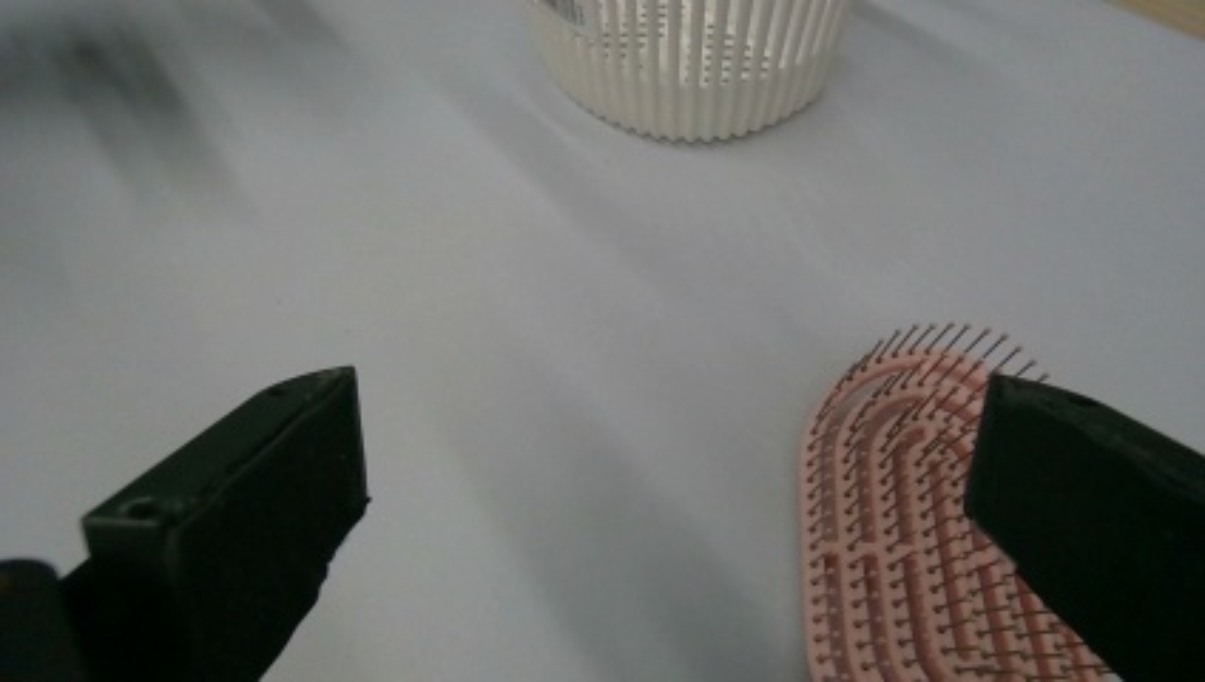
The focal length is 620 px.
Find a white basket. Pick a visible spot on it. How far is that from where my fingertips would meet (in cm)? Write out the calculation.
Where the fingertips would meet: pixel (650, 376), depth ~ 11.2 cm
White basket: pixel (692, 69), depth ~ 23.0 cm
Forward = object depth - fingertip depth = 23.0 - 11.2 = 11.8 cm
Right of the fingertips ~ 2.5 cm
Down from the fingertips ~ -10.8 cm
Straight-line distance = sqrt(forward**2 + right**2 + down**2) = sqrt(11.8**2 + 2.5**2 + (-10.8)**2) = 16.2 cm
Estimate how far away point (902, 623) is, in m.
0.156
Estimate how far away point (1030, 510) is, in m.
0.079
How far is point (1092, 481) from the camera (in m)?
0.070
